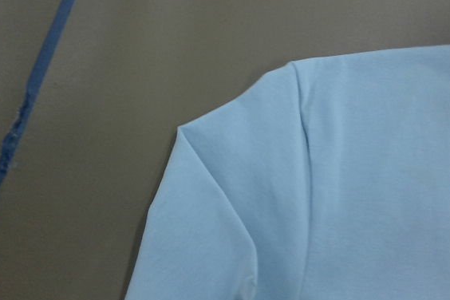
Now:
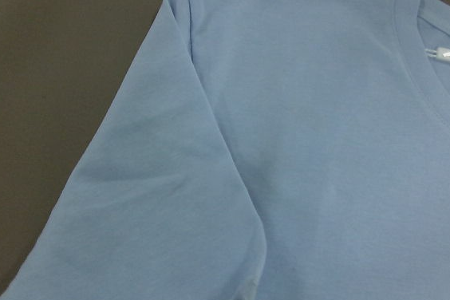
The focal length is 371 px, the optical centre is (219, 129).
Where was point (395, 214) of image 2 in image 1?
out of view
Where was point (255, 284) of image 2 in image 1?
out of view
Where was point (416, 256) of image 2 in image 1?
out of view
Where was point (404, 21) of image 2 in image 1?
out of view
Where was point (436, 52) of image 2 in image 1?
out of view
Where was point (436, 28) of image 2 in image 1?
out of view
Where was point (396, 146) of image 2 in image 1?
out of view
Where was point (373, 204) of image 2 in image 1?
out of view
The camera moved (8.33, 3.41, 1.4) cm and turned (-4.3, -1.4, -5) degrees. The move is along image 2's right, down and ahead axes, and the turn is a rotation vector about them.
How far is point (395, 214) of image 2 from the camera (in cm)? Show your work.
Match in image 1: out of view, so can't triangulate
Depth ≈ 21.5 cm
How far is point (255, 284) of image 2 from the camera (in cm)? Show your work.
Match in image 1: out of view, so can't triangulate
Depth ≈ 19.8 cm
